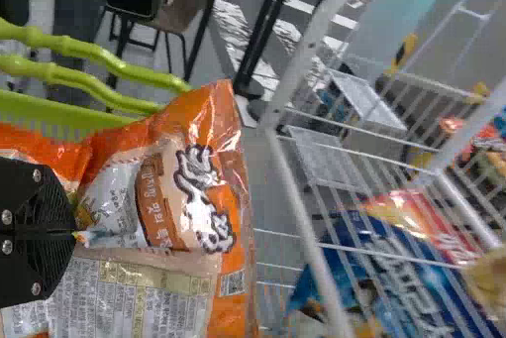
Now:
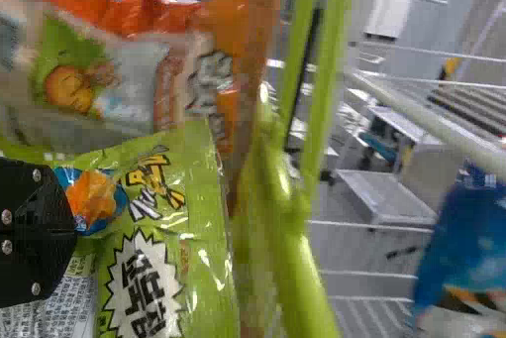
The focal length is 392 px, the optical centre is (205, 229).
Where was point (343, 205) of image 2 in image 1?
[288, 163]
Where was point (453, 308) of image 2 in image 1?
[308, 315]
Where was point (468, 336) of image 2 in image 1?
[311, 335]
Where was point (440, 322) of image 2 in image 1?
[298, 322]
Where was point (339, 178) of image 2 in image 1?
[289, 135]
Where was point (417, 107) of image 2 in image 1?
[293, 200]
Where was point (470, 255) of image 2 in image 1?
hidden
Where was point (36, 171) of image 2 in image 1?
on the gripper
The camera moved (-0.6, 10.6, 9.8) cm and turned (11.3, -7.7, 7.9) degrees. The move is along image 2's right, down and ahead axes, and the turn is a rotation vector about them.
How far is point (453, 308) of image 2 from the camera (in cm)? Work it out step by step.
Match in image 1: (308, 315)
Lens distortion: small
Corrected for the turn = (308, 315) rotated by (-11.3, 7.7, -7.9) degrees = (394, 386)
Parallax in y = 386 - 308 = 78 px
Pixels from centre = 386 - 229 = 157 px
Depth = (focal length × move down - pixels from centre × move ahead) / parallax = (392 × 10.6 - 157 × 9.8) / 78 = (4155.2 - 1538.6) / 78 = 2616.6 / 78 = 33.5 cm
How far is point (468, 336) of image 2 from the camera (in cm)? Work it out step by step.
Match in image 1: (311, 335)
Lens distortion: small
Corrected for the turn = (311, 335) rotated by (-11.3, 7.7, -7.9) degrees = (402, 410)
Parallax in y = 410 - 336 = 74 px
Pixels from centre = 410 - 229 = 181 px
Depth = (focal length × move down - pixels from centre × move ahead) / parallax = (392 × 10.6 - 181 × 9.8) / 74 = (4155.2 - 1773.8) / 74 = 2381.4 / 74 = 32.2 cm
